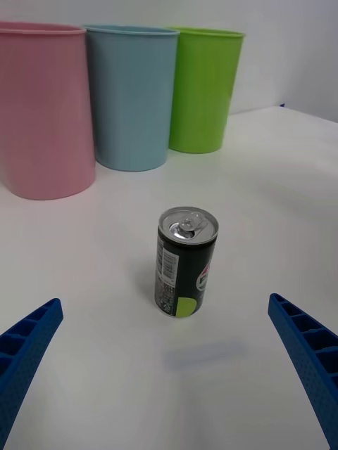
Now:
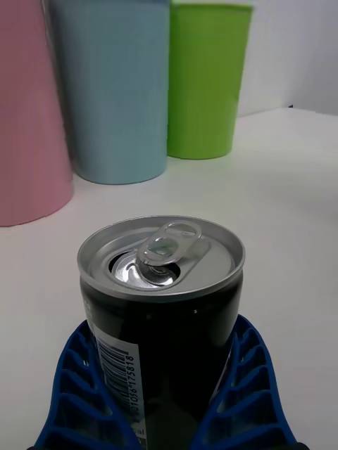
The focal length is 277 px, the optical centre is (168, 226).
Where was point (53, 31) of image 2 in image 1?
[89, 54]
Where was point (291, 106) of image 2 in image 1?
[282, 105]
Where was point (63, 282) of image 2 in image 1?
[95, 238]
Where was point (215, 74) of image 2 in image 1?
[210, 87]
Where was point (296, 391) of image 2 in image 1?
[235, 303]
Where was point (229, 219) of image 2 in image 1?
[211, 202]
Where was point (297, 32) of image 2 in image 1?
[290, 41]
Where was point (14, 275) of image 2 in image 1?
[62, 233]
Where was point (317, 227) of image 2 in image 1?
[274, 212]
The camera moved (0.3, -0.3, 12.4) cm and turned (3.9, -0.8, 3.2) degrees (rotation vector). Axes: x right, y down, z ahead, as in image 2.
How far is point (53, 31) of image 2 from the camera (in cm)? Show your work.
Same point in image 1: (89, 54)
Lens distortion: small
Without the rotation = (89, 54) rotated by (-3.9, 0.8, -3.2) degrees = (88, 84)
Parallax in y = 84 - 31 = 53 px
Pixels from centre = 84 - 226 = -142 px
Depth = (focal length × move down - pixels from centre × move ahead) / parallax = (277 × (-0.3) - (-142) × 12.4) / 53 = (-83.1 - (-1760.8)) / 53 = 1677.7 / 53 = 31.7 cm
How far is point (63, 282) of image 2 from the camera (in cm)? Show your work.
Same point in image 1: (95, 238)
Lens distortion: small
Without the rotation = (95, 238) rotated by (-3.9, 0.8, -3.2) degrees = (100, 261)
Parallax in x = 100 - 63 = 37 px
Pixels from centre = 100 - 168 = -68 px
Depth = (focal length × move right - pixels from centre × move ahead) / parallax = (277 × 0.3 - (-68) × 12.4) / 37 = (83.1 - (-843.2)) / 37 = 926.3 / 37 = 25.0 cm
